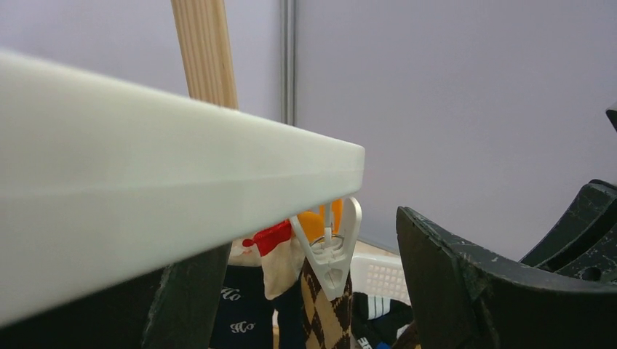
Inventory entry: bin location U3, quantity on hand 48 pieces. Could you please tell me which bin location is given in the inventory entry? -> The bin location given is U3.
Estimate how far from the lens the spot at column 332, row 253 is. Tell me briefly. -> It's roughly 192 mm from the lens.
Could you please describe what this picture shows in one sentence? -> A gripper's camera looks past a large white object in the foreground towards a white plastic piece, a checkered patterned item and some dark fabric items, with a plain pale wall behind.
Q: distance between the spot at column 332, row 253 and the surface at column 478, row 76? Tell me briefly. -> Just about 536 mm.
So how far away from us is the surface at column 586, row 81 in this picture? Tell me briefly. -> Its depth is about 501 mm.
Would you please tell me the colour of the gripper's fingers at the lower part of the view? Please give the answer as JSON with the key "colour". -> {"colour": "black"}
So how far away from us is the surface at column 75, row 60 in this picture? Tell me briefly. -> Approximately 419 mm.
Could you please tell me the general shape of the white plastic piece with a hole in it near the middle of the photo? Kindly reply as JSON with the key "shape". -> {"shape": "triangular"}
